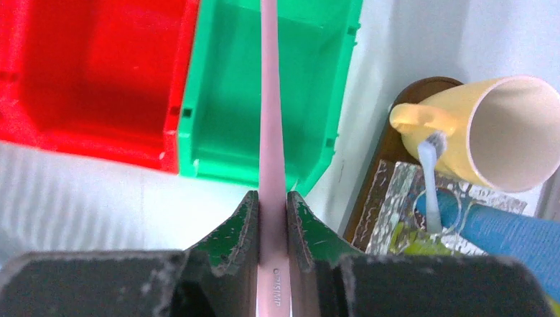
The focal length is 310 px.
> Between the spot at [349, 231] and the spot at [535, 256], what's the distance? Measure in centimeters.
approx 15.8 cm
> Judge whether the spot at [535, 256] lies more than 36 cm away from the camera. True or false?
false
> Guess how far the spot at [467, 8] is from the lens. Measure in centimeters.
It's 33.5 cm away.
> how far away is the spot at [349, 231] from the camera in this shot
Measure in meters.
It's roughly 0.321 m from the lens.
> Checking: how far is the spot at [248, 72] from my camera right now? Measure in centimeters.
The spot at [248, 72] sits about 30.5 cm away.
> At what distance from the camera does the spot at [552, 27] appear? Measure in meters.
The spot at [552, 27] sits about 0.349 m away.
